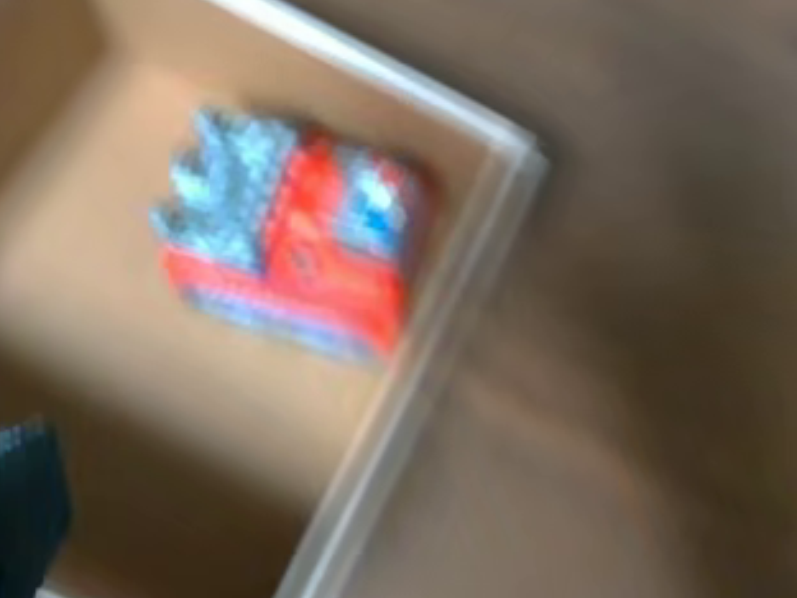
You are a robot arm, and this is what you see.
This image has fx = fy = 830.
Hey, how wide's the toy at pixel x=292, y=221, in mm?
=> 87 mm.
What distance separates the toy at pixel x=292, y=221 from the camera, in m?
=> 0.284 m.
